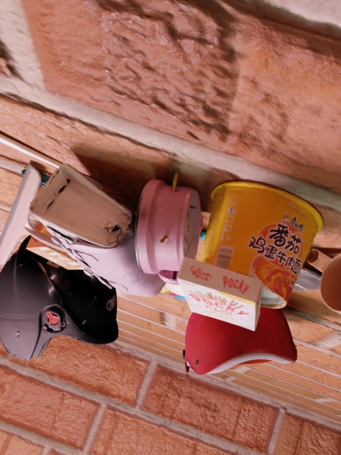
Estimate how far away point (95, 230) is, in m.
0.75
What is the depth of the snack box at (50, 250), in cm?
105.0
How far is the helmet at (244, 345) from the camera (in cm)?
108.9
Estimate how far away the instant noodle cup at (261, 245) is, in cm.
68.0
